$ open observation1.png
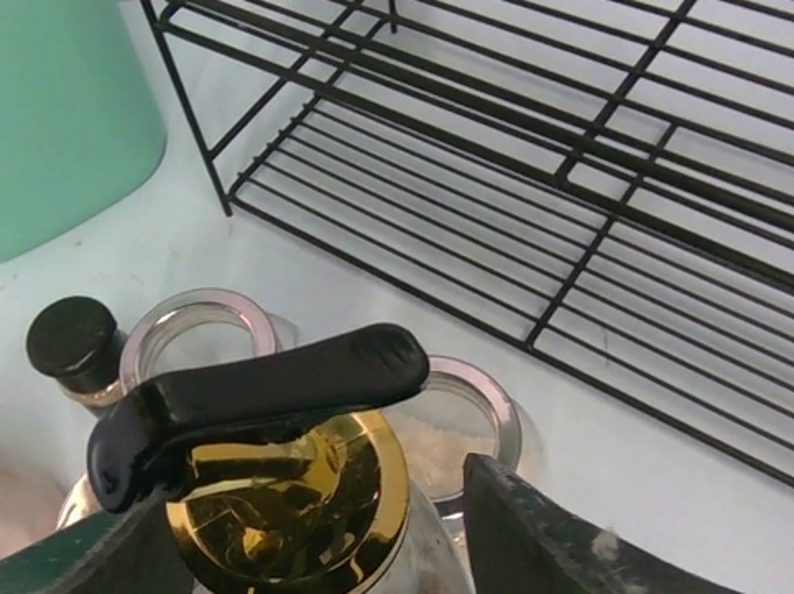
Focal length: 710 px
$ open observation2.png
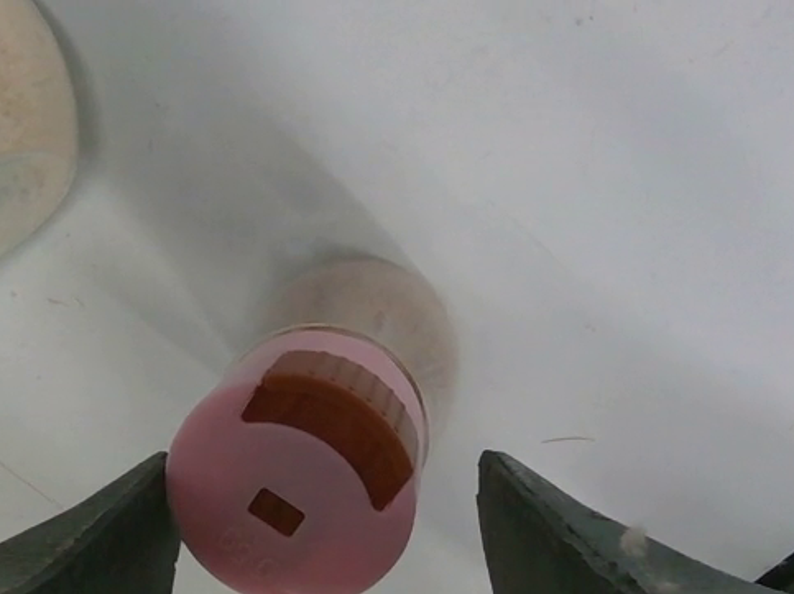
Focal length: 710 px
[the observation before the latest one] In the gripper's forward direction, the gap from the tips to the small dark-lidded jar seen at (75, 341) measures 5.1 inches.
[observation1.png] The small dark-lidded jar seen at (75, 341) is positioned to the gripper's left.
